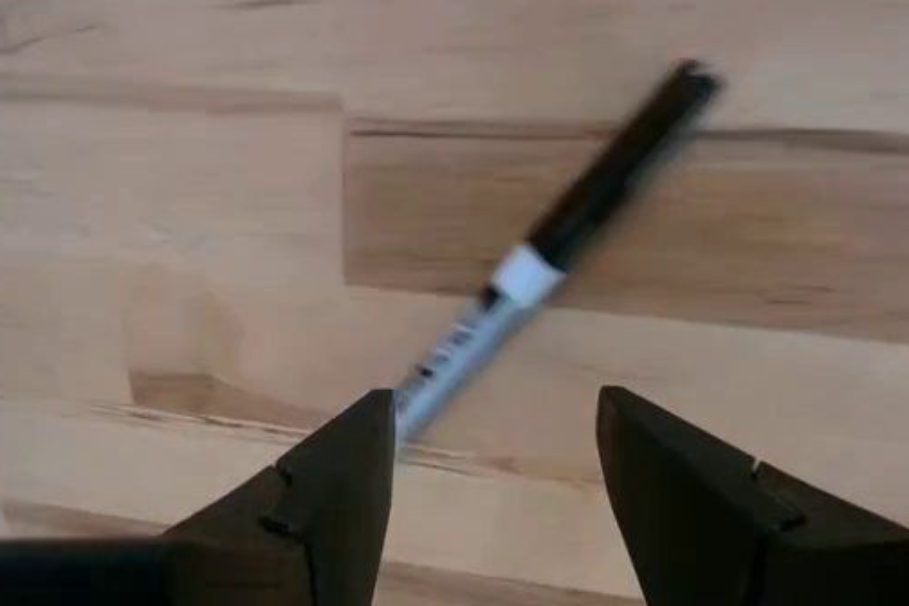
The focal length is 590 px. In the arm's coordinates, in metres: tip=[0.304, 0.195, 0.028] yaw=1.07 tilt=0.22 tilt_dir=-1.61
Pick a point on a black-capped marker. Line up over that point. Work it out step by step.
Black-capped marker: pixel (552, 238)
Going straight down, the gripper lands at: (520, 320)
Gap right in the picture ~ 0.005 m
Gap up in the picture ~ 0.021 m
Picture right, in the arm's axes = (cos(yaw), sin(yaw)) = (cos(1.07), sin(1.07)) = (0.480, 0.877)
Picture up, in the arm's axes = (-sin(yaw), cos(yaw)) = (-0.877, 0.480)
Move = gap right * picture right + gap up * picture up = 0.005 * (0.480, 0.877) + 0.021 * (-0.877, 0.480) = (-0.016, 0.014) m
Target = tip + move = (0.304, 0.195) + (-0.016, 0.014) = (0.288, 0.209) m
Length of the move = sqrt((-0.016)**2 + 0.014**2) = 0.021 m
Lined up to begin with (within 0.02 m)? 0.021 >= 0.02, so no
